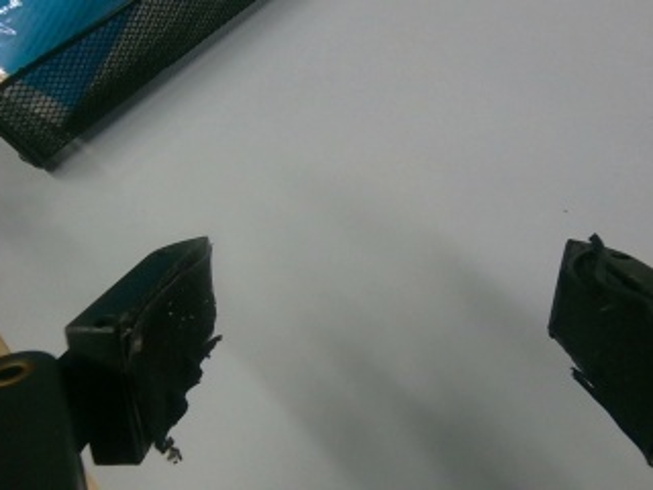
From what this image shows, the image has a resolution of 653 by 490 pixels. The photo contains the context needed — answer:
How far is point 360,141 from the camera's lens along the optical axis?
0.261m

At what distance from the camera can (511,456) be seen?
0.168 metres

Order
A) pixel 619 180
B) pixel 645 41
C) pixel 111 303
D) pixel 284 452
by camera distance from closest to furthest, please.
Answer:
pixel 111 303, pixel 284 452, pixel 619 180, pixel 645 41

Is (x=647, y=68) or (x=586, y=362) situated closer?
(x=586, y=362)

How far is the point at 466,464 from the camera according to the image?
169 millimetres

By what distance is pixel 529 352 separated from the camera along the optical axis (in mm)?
186

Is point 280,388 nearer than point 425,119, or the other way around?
point 280,388

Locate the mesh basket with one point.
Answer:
(90, 86)

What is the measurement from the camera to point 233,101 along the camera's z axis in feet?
0.970

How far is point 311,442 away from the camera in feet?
0.599

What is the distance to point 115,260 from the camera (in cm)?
24.5

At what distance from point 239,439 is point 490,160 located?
0.616 feet

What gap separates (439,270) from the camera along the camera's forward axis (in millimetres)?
212

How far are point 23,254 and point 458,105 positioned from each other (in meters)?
0.268

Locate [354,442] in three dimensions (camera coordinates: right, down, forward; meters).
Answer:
(0.011, 0.080, 0.180)

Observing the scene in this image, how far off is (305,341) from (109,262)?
0.398ft

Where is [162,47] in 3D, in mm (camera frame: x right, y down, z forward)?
(-110, -132, 299)

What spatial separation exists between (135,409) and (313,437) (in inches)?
5.11
